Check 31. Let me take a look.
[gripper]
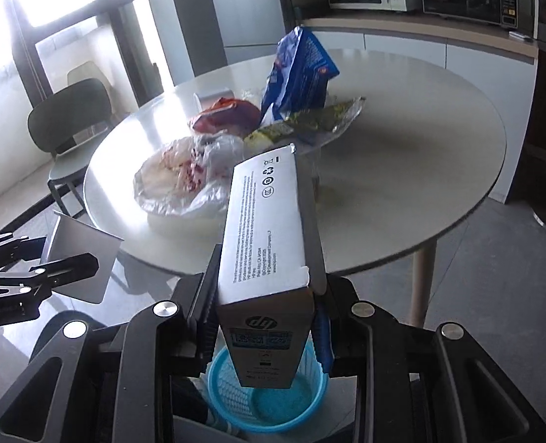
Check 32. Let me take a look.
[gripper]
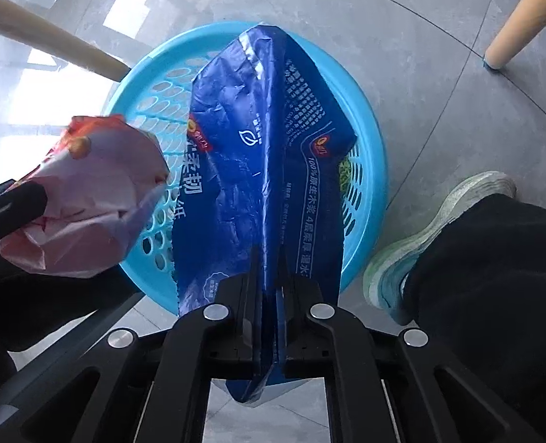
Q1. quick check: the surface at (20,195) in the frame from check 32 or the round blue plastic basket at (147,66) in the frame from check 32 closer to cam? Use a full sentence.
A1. Between the surface at (20,195) in the frame from check 32 and the round blue plastic basket at (147,66) in the frame from check 32, the one that comes first in depth is the surface at (20,195) in the frame from check 32.

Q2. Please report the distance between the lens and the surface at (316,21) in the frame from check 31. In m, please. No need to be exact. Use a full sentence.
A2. The camera is separated from the surface at (316,21) in the frame from check 31 by 1.25 metres.

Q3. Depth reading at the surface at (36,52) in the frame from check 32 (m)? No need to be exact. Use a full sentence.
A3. By my estimate, the surface at (36,52) in the frame from check 32 is 0.55 metres from the camera.

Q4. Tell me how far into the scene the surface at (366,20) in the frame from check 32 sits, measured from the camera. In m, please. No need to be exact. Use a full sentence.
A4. The range from the camera to the surface at (366,20) in the frame from check 32 is 0.39 metres.

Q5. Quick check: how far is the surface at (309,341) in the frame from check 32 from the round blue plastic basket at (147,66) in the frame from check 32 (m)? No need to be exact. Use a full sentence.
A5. The surface at (309,341) in the frame from check 32 and the round blue plastic basket at (147,66) in the frame from check 32 sit about 0.26 metres from each other.

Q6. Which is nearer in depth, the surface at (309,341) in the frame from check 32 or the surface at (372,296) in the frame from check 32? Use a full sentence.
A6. Of the surface at (309,341) in the frame from check 32 and the surface at (372,296) in the frame from check 32, the camera is closer to the surface at (309,341) in the frame from check 32.

